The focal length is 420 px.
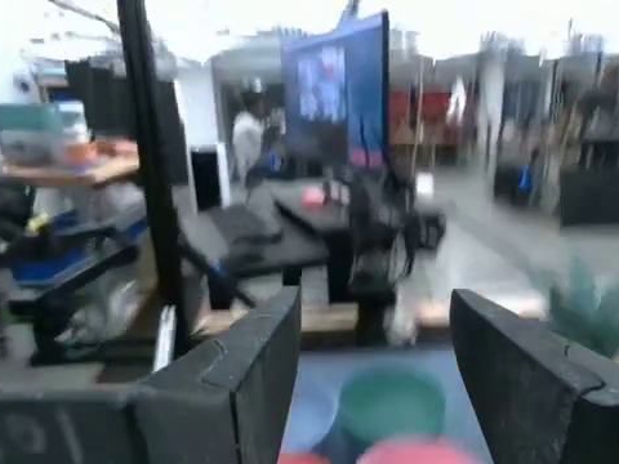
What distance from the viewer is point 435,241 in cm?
64.4

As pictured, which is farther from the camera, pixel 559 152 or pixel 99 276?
pixel 559 152

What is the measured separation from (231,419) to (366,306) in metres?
0.748

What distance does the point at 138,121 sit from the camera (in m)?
0.661

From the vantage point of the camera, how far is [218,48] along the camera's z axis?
3.532 m

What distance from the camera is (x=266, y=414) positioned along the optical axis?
0.263 ft

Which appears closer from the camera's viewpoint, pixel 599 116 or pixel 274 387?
pixel 274 387

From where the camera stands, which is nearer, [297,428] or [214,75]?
[297,428]

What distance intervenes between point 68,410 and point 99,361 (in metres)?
0.904

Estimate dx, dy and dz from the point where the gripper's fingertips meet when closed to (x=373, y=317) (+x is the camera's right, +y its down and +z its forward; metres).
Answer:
(0.106, 0.146, 0.688)

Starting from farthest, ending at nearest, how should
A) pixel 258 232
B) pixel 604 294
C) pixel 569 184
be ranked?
pixel 569 184 → pixel 258 232 → pixel 604 294

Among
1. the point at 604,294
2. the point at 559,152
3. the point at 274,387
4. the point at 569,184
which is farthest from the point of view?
the point at 559,152

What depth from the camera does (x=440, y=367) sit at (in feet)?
2.439

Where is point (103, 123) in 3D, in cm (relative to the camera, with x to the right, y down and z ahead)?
(-114.1, -60.7, 238.6)

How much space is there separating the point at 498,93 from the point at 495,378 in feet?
15.870

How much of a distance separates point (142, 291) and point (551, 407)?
3.662 feet

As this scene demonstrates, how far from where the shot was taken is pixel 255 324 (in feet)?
0.271

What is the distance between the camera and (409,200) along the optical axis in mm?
657

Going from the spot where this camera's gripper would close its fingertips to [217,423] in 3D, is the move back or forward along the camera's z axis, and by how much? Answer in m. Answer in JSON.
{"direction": "back", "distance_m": 0.051}

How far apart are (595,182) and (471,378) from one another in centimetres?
374.4

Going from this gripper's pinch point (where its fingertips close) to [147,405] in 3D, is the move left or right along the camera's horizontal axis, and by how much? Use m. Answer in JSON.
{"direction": "left", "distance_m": 0.033}

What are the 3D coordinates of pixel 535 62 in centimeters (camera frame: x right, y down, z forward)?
(228.4, -171.3, 404.5)

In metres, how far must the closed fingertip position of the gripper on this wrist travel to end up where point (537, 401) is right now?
0.047

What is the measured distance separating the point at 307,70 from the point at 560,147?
3.805 m

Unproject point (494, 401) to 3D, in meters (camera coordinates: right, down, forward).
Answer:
(0.038, 0.034, 0.082)

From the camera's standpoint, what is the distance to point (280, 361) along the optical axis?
0.089 metres

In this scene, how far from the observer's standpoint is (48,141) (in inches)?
85.58
